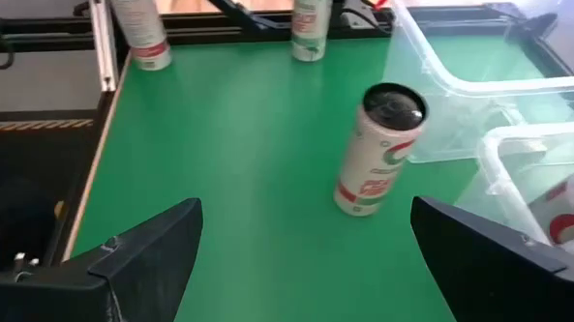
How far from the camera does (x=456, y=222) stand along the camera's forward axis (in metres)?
0.088

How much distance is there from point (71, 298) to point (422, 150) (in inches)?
15.86

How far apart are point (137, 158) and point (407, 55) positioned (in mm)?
357

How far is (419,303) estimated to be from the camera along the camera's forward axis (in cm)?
31.4

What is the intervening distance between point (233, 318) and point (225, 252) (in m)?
0.066

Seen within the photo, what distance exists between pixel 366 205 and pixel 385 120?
0.121m

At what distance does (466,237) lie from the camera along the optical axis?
84 mm

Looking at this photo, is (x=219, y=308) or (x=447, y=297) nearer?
(x=447, y=297)

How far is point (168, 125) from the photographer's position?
43.8 centimetres

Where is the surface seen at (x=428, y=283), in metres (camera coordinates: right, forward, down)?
(0.146, 0.325, 0.127)

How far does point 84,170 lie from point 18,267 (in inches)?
5.67

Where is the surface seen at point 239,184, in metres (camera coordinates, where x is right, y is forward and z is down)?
(-0.058, 0.387, 0.028)

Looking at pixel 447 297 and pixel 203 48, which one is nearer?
pixel 447 297

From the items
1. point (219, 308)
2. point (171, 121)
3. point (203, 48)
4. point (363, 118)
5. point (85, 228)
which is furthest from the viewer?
point (203, 48)

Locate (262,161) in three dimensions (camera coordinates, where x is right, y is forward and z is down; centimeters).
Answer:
(-3.1, 40.7, 0.1)

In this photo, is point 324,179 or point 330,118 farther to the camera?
point 330,118

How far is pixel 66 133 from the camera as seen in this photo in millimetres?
1490

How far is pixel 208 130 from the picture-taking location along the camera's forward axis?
43.4 cm

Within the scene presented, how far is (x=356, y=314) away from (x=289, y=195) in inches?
5.76

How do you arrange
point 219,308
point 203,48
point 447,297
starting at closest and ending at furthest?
point 447,297 → point 219,308 → point 203,48

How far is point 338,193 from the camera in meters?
0.356

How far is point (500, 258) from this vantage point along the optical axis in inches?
2.87

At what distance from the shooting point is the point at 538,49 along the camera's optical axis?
548 mm
